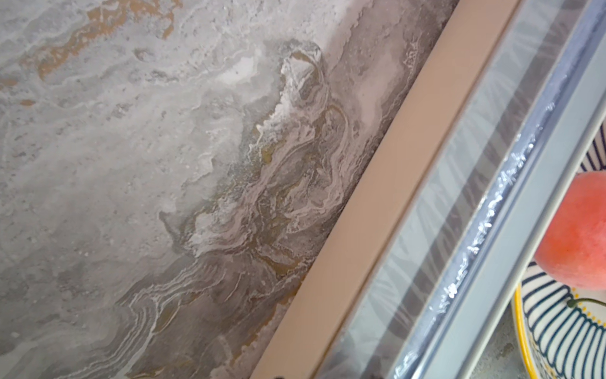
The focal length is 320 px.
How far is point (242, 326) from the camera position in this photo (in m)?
0.151

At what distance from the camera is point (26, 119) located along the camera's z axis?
13.8cm

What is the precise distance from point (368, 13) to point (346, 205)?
86 mm

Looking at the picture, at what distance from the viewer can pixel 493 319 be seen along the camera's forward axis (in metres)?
0.102

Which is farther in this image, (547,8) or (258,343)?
(258,343)

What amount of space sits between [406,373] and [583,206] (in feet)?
0.341

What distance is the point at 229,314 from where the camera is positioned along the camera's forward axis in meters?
0.150

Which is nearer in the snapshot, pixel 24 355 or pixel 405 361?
pixel 405 361

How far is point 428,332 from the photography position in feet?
0.322

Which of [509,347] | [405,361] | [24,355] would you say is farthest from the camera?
[509,347]

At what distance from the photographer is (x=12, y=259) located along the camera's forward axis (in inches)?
5.45

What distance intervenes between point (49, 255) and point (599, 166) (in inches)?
10.68

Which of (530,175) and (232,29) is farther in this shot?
(232,29)

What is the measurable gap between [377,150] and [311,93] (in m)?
0.040

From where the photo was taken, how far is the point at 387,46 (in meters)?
0.159

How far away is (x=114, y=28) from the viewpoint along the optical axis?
142 mm

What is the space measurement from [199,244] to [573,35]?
0.160m

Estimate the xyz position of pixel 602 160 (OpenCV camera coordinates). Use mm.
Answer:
(166, -15, 167)

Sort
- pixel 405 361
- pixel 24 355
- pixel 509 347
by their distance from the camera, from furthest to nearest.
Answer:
pixel 509 347 → pixel 24 355 → pixel 405 361

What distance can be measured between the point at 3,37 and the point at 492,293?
20.0cm

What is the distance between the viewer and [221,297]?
0.150 metres

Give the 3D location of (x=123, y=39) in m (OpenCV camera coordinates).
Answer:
(-0.073, -0.057, 0.143)

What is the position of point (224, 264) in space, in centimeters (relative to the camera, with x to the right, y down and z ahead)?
(-3.5, 3.3, 15.0)
